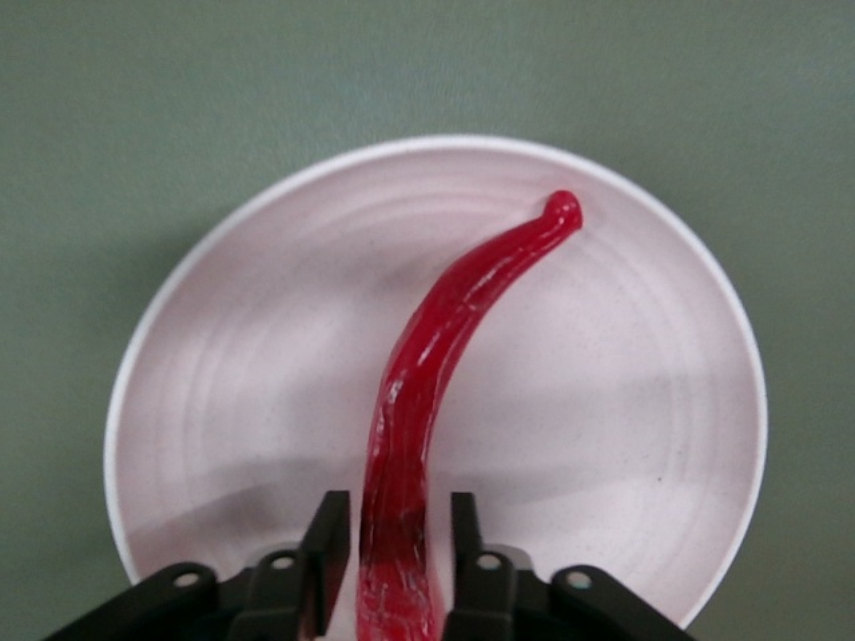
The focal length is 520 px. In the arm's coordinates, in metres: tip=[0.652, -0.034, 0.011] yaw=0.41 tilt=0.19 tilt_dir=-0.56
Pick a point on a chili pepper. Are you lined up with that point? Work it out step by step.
Chili pepper: at (434, 387)
Where the gripper would land: (399, 522)
Gap right in the picture ~ 0.012 m
Gap up in the picture ~ 0.043 m
Picture right, in the arm's axes = (cos(yaw), sin(yaw)) = (cos(0.41), sin(0.41)) = (0.917, 0.399)
Picture up, in the arm's axes = (-sin(yaw), cos(yaw)) = (-0.399, 0.917)
Move = gap right * picture right + gap up * picture up = 0.012 * (0.917, 0.399) + 0.043 * (-0.399, 0.917) = (-0.006, 0.044) m
New position = tip + move = (0.652, -0.034) + (-0.006, 0.044) = (0.646, 0.010) m
Length of the move = sqrt((-0.006)**2 + 0.044**2) = 0.044 m
Lined up (within 0.02 m)? 0.044 >= 0.02, so no
